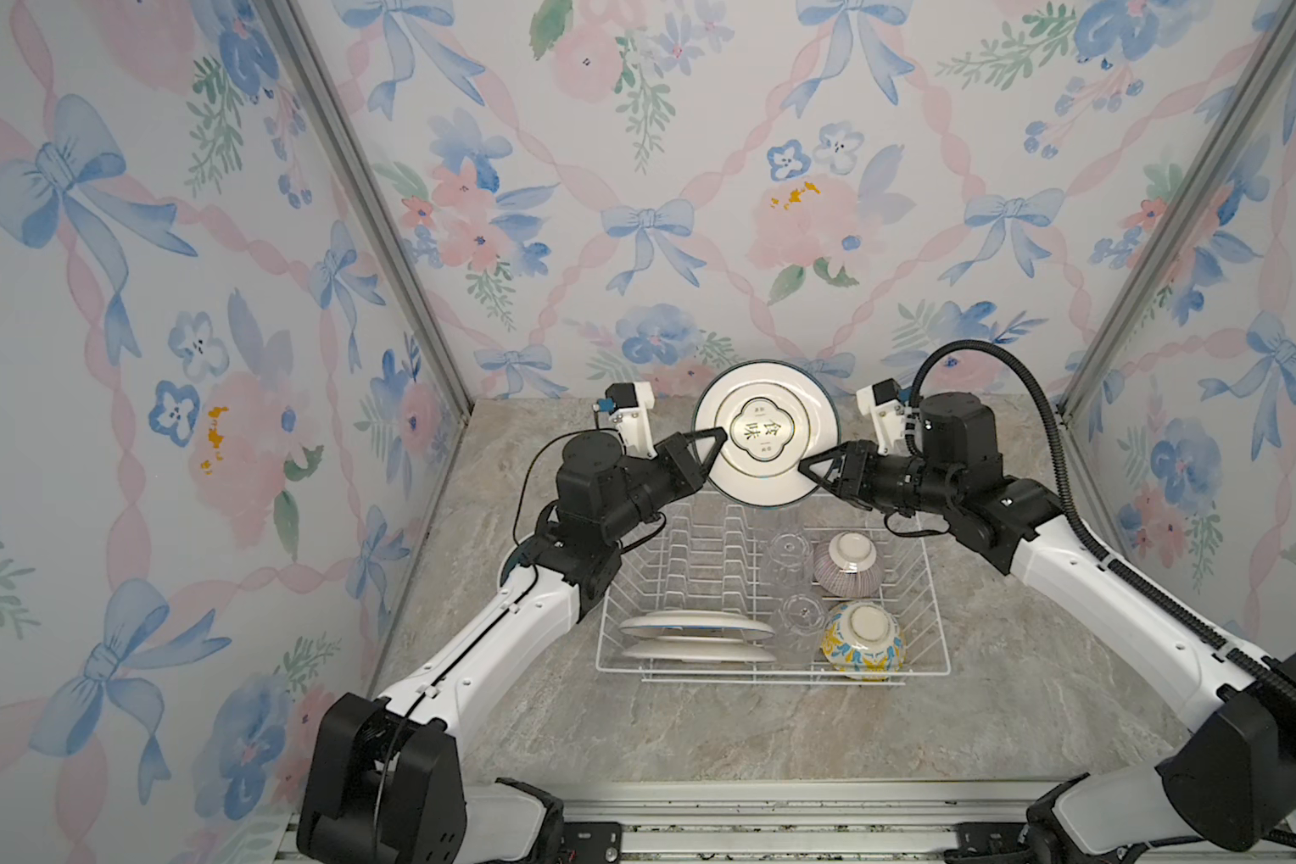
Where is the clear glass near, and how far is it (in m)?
(788, 625), 0.818 m
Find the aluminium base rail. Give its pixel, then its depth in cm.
(945, 861), 72.6 cm
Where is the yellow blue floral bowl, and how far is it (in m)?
(862, 640), 0.854 m
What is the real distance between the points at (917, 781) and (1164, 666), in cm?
45.1
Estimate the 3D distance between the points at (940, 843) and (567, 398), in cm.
95.2
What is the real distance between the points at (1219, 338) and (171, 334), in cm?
126.1
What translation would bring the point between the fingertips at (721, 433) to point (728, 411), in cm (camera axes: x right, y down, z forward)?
0.8, -2.6, -0.3
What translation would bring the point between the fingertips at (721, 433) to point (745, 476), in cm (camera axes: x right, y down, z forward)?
2.9, 5.1, -0.8
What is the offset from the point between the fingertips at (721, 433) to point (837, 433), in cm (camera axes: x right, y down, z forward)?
14.0, 0.0, -0.8
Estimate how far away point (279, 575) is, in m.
0.74
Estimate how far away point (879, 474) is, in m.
0.68
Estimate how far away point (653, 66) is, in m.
0.82
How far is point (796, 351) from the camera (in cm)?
117.0
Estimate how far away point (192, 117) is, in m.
0.63
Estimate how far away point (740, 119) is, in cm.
86.7
